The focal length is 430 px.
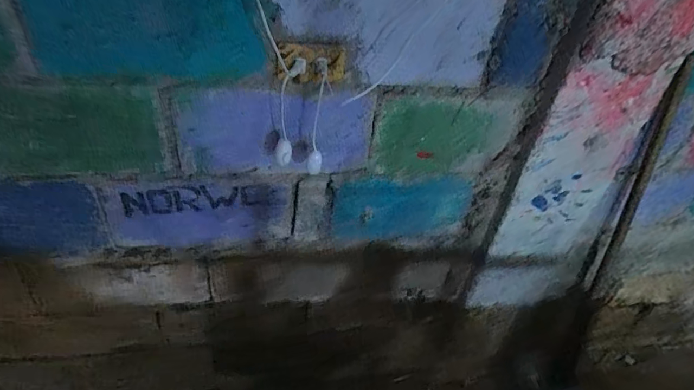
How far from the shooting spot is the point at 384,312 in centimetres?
132.1

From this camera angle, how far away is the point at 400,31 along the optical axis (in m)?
0.78

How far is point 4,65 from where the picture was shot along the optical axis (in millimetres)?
686

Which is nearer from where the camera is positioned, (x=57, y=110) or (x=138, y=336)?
(x=57, y=110)

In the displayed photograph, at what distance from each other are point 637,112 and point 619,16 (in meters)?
0.25

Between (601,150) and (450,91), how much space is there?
1.246 ft

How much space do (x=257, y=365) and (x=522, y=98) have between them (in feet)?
3.62

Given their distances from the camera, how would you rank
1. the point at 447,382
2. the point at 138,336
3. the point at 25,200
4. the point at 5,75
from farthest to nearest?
the point at 447,382 → the point at 138,336 → the point at 25,200 → the point at 5,75

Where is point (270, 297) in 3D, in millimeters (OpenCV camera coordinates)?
(-212, 283, 1188)

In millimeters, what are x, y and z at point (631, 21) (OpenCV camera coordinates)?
(500, -304, 754)

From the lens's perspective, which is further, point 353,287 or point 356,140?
point 353,287

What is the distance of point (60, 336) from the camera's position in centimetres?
111.5

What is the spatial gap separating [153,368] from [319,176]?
0.83 m

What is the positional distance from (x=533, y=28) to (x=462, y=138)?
261mm

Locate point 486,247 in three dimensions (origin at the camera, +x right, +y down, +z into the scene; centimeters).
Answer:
(37.6, 14.3, 116.2)

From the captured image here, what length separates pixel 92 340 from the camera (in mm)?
1155

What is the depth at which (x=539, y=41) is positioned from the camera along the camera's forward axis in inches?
33.21

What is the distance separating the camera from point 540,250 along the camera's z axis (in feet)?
3.73

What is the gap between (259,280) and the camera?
1.15 m

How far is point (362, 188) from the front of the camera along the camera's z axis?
101.3 centimetres

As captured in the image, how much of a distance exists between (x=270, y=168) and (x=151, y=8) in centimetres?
36.6

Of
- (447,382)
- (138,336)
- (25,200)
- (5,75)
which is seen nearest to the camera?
(5,75)

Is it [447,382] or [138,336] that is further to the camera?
[447,382]
